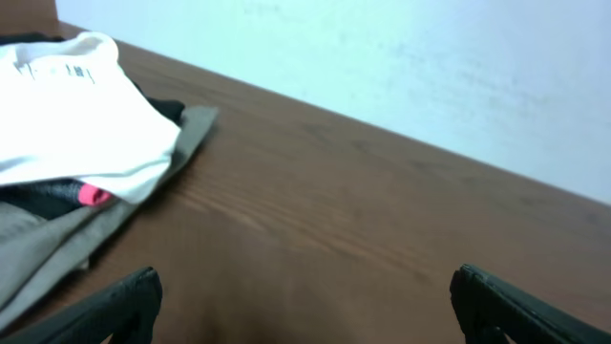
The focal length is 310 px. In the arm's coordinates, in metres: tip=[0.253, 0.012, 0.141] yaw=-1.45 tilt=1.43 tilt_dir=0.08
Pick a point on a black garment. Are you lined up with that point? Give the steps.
Black garment: at (43, 204)
Going straight down, the gripper lands: below the image
Gap right in the image ~ -0.153 m
Gap up in the image ~ 0.097 m
Image right, in the arm's axes = (cos(yaw), sin(yaw)) = (cos(-1.45), sin(-1.45)) = (0.121, -0.993)
Image up, in the arm's axes = (-sin(yaw), cos(yaw)) = (0.993, 0.121)
Move = gap right * image right + gap up * image up = -0.153 * (0.121, -0.993) + 0.097 * (0.993, 0.121) = (0.078, 0.164) m
Goal = tip + move = (0.253, 0.012) + (0.078, 0.164) = (0.331, 0.176) m
Length of the move = sqrt(0.078**2 + 0.164**2) = 0.182 m
Lined up (within 0.02 m)? 0.182 >= 0.02, so no
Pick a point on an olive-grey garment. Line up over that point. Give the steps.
Olive-grey garment: at (48, 247)
Going straight down, the gripper lands: below the image
Gap right in the image ~ -0.141 m
Gap up in the image ~ 0.079 m
Image right, in the arm's axes = (cos(yaw), sin(yaw)) = (cos(-1.45), sin(-1.45)) = (0.121, -0.993)
Image up, in the arm's axes = (-sin(yaw), cos(yaw)) = (0.993, 0.121)
Move = gap right * image right + gap up * image up = -0.141 * (0.121, -0.993) + 0.079 * (0.993, 0.121) = (0.061, 0.150) m
Goal = tip + move = (0.253, 0.012) + (0.061, 0.150) = (0.314, 0.162) m
Length of the move = sqrt(0.061**2 + 0.150**2) = 0.162 m
Lined up before the move (within 0.02 m)? 0.162 >= 0.02, so no
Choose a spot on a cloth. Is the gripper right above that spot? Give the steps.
Cloth: at (64, 76)
Going straight down, the gripper lands: below the image
Gap right in the image ~ -0.196 m
Gap up in the image ~ 0.196 m
Image right, in the arm's axes = (cos(yaw), sin(yaw)) = (cos(-1.45), sin(-1.45)) = (0.121, -0.993)
Image up, in the arm's axes = (-sin(yaw), cos(yaw)) = (0.993, 0.121)
Move = gap right * image right + gap up * image up = -0.196 * (0.121, -0.993) + 0.196 * (0.993, 0.121) = (0.171, 0.218) m
Goal = tip + move = (0.253, 0.012) + (0.171, 0.218) = (0.424, 0.230) m
Length of the move = sqrt(0.171**2 + 0.218**2) = 0.277 m
Lined up (within 0.02 m)? 0.277 >= 0.02, so no
